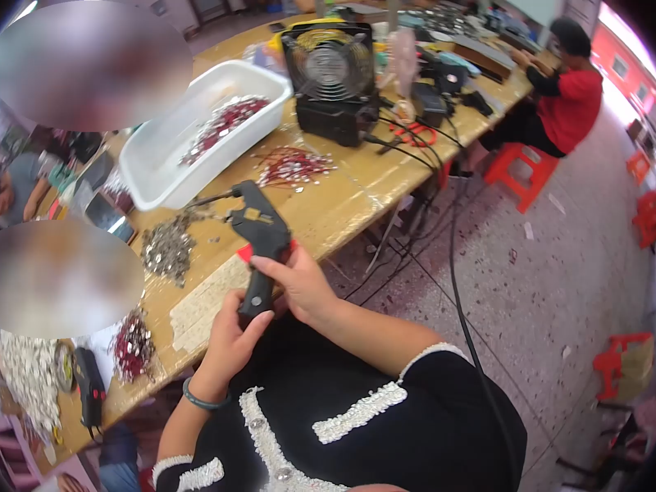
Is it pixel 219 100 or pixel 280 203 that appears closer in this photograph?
pixel 280 203

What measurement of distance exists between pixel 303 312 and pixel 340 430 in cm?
16.9

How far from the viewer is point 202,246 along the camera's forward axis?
41.5 cm

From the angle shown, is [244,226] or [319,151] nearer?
[244,226]

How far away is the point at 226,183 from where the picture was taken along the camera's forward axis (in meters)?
0.467

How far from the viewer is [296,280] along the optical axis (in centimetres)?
31.0

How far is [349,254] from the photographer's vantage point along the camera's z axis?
1.137 metres

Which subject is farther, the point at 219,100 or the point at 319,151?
the point at 219,100

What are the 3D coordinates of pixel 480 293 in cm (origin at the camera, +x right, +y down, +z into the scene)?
(77.5, 23.3, 109.6)

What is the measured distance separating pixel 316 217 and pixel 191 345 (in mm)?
302

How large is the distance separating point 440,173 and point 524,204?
71.4 cm

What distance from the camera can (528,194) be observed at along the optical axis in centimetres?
128.6

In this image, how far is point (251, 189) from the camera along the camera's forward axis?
1.098 ft

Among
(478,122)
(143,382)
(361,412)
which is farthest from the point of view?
(478,122)

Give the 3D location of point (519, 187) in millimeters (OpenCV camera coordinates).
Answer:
(1283, -404, 1303)

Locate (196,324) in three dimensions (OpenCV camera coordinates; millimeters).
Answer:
(-219, 129, 365)

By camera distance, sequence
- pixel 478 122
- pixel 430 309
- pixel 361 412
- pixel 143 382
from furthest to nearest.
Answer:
1. pixel 430 309
2. pixel 478 122
3. pixel 143 382
4. pixel 361 412

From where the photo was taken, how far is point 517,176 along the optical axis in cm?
131.6

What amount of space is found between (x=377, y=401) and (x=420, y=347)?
157mm

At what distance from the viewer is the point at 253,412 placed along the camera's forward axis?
226 mm

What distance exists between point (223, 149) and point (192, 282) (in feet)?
0.806

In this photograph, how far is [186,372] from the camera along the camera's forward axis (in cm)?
33.7

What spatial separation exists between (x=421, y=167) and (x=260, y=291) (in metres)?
0.365
